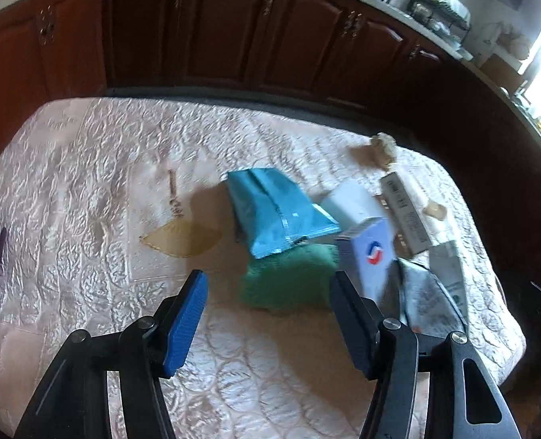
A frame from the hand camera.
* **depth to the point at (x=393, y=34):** 36.0 in.
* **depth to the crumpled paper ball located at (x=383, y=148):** 13.2 in.
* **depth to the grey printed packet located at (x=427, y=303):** 6.4 in.
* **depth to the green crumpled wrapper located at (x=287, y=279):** 7.5 in.
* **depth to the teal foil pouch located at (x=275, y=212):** 7.9 in.
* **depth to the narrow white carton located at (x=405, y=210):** 10.2 in.
